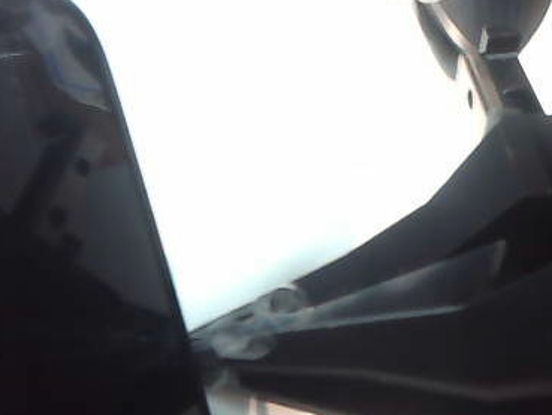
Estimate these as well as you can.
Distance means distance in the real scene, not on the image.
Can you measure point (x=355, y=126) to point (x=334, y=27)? approx. 3.1 centimetres
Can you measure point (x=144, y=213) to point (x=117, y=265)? approx. 1.2 centimetres
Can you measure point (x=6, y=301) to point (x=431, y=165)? approx. 18.8 centimetres
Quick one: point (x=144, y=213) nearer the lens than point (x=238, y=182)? yes
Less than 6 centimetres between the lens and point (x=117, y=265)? no
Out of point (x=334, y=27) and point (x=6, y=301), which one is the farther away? point (x=334, y=27)
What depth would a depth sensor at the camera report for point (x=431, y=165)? approx. 26.5 centimetres
